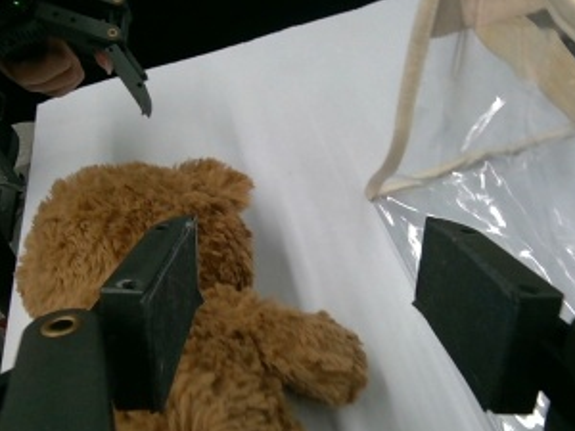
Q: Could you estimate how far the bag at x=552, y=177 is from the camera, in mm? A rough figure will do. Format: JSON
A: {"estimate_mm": 345}
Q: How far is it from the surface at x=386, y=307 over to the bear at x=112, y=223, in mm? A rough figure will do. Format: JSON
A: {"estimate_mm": 190}
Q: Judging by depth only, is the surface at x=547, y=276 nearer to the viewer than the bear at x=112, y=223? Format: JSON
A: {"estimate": false}
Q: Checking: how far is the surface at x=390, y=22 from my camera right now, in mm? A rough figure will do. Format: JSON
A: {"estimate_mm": 508}
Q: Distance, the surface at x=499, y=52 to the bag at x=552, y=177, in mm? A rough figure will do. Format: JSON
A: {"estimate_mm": 176}
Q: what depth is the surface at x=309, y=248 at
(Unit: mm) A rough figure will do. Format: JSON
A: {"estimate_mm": 331}
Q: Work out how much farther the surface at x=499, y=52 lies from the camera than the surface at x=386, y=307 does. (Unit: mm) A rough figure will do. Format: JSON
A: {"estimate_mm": 155}
